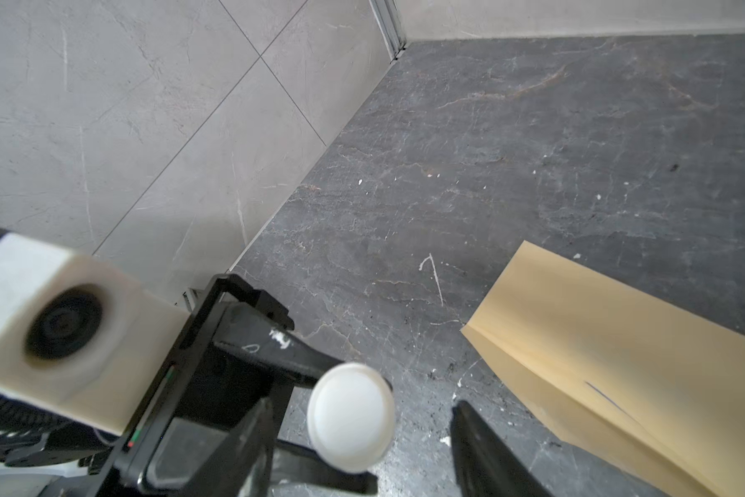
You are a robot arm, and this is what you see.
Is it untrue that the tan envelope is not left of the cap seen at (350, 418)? No
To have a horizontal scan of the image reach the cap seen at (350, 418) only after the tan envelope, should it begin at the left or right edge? Right
